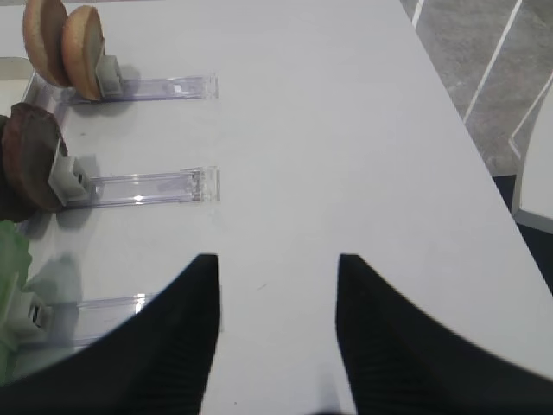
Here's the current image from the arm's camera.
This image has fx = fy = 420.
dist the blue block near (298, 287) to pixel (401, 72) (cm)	Blue block not found.
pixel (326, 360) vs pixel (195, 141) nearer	pixel (326, 360)
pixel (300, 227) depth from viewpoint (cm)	35.9
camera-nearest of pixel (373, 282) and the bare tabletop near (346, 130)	pixel (373, 282)
